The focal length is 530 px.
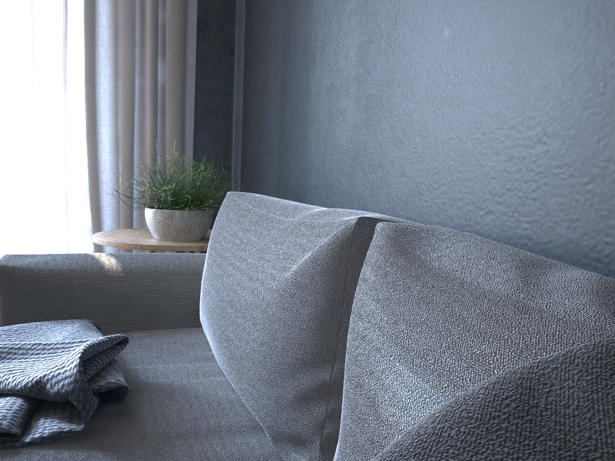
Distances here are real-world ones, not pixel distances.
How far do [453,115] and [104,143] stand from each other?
1920 mm

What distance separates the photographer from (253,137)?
2.45m

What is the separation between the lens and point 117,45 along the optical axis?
2.46 m

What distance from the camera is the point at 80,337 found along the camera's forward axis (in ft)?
3.95

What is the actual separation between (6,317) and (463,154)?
1189 mm

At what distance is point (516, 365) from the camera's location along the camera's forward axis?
0.35 m

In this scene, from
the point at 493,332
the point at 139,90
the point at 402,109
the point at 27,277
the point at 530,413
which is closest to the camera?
the point at 530,413

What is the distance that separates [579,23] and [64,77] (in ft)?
7.41

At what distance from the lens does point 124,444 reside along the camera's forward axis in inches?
32.5

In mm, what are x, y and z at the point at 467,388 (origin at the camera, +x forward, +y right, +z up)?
(365, 110, -103)

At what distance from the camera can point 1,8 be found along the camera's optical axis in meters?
2.25

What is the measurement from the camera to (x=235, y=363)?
907 mm

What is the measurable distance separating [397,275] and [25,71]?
7.84 feet

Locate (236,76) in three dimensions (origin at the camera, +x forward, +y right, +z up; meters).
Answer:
(2.81, -0.38, 0.86)

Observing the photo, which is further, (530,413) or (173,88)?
(173,88)

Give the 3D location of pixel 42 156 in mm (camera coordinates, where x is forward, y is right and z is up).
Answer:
(2379, -1182, 367)

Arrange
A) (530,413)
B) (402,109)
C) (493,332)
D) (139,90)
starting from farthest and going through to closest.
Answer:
(139,90) > (402,109) > (493,332) > (530,413)

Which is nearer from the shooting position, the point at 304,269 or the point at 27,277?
the point at 304,269

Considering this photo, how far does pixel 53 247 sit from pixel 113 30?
1036mm

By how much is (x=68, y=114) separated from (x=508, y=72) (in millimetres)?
2098

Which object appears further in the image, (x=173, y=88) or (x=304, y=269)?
(x=173, y=88)

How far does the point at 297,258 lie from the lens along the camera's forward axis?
2.52ft

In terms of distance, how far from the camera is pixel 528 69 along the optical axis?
0.81 metres
